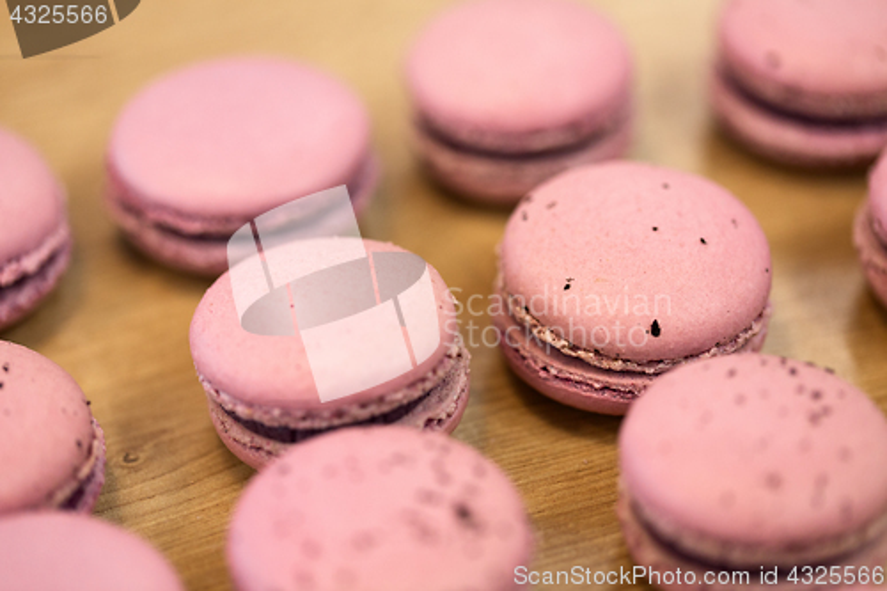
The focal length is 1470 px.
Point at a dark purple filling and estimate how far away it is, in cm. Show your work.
Position in the image: (309, 433)
Opposite edges: (235, 421), (433, 393)
Apparent size = √((433 − 235)² + (421 − 393)²) = 200 px
Physical size ≈ 3.3 cm
Depth = focal length × physical size ÷ apparent size = 1470 × 3.3 ÷ 200 = 24.3 cm
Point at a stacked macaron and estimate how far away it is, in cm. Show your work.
Position in the image: (628, 283)
Opposite edges: (494, 318), (767, 244)
Apparent size = √((767 − 494)² + (318 − 244)²) = 283 px
Physical size ≈ 4.9 cm
Depth = focal length × physical size ÷ apparent size = 1470 × 4.9 ÷ 283 = 25.5 cm
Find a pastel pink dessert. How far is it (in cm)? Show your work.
Position in the image: (290, 387)
Opposite edges: (197, 373), (467, 377)
Apparent size = √((467 − 197)² + (377 − 373)²) = 270 px
Physical size ≈ 4.3 cm
Depth = focal length × physical size ÷ apparent size = 1470 × 4.3 ÷ 270 = 23.4 cm
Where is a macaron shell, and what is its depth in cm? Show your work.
Position in the image: (380, 519)
Opposite edges: (231, 526), (525, 515)
Apparent size = √((525 − 231)² + (526 − 515)²) = 294 px
Physical size ≈ 4.2 cm
Depth = focal length × physical size ÷ apparent size = 1470 × 4.2 ÷ 294 = 21.0 cm
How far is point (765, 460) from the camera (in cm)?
21.4
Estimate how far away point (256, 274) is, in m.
0.251
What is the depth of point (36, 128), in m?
0.335
